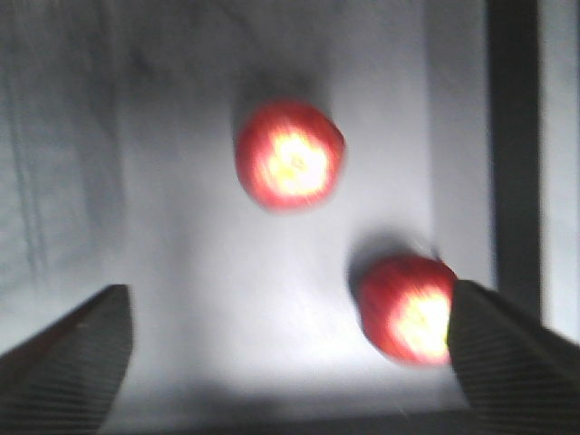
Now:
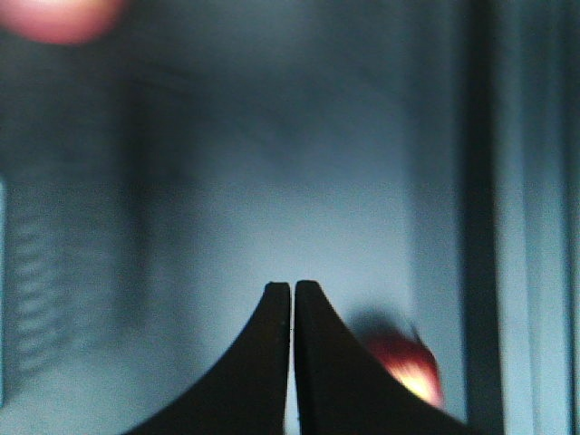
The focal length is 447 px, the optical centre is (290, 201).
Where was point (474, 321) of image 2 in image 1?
[507, 238]
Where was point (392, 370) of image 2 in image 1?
[407, 294]
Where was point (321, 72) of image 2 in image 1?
out of view
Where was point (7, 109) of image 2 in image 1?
out of view
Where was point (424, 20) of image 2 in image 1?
out of view
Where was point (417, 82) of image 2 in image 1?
out of view
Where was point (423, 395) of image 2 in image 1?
[444, 322]
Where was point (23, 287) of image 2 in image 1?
out of view
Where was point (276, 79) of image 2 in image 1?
out of view
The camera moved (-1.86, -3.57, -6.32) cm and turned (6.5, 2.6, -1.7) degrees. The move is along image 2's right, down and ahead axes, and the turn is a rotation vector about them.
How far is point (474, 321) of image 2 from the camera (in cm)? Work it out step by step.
Match in image 1: (507, 238)
Lens distortion: small
With the camera's turn undone = (507, 238) rotated by (-6.5, -2.6, 1.7) degrees = (484, 295)
Parallax in y = 295 - 321 = -26 px
Pixels from centre = 295 - 201 = 94 px
Depth = (focal length * move down - pixels from centre * move ahead) / parallax = (447 * (-3.57) - 94 * (-6.32)) / (-26) = (-1595.79 - (-594.08)) / (-26) = -1001.71 / (-26) = 38.5 cm
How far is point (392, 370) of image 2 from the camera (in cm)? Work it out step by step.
Match in image 1: (407, 294)
Lens distortion: small
With the camera's turn undone = (407, 294) rotated by (-6.5, -2.6, 1.7) degrees = (385, 350)
Parallax in y = 350 - 370 = -20 px
Pixels from centre = 350 - 201 = 149 px
Depth = (focal length * move down - pixels from centre * move ahead) / parallax = (447 * (-3.57) - 149 * (-6.32)) / (-20) = (-1595.79 - (-941.68)) / (-20) = -654.11 / (-20) = 32.7 cm
